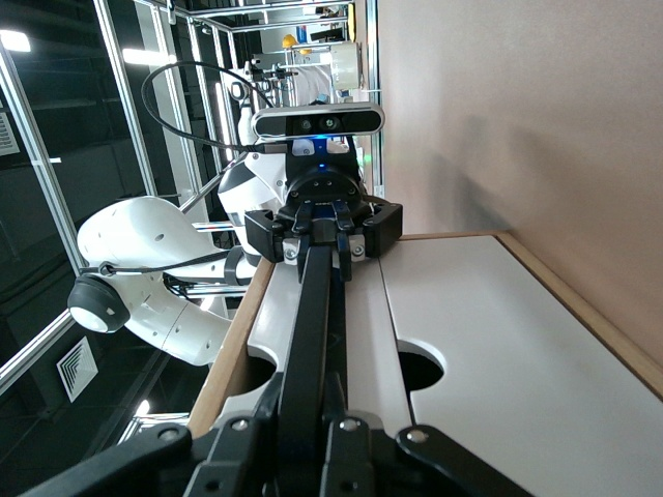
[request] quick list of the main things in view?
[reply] Robot arm, camera, black gripper, white panels, metal frame
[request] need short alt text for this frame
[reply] Sideways wrist view of a robot workcell
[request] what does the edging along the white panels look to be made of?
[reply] It looks like light-coloured wood.
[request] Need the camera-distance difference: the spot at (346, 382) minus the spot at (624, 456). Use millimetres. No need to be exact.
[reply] 39
